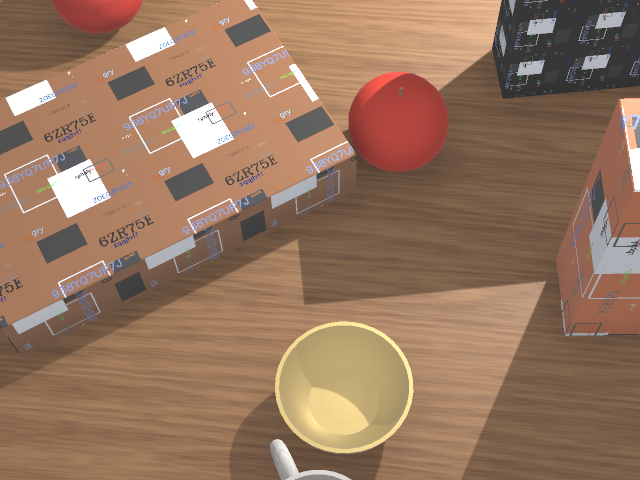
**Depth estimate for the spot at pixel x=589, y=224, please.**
765 mm

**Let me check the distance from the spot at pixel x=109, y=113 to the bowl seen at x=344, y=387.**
290 mm

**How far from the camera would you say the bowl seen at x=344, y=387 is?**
833 mm

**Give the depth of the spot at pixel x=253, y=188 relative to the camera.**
853 mm

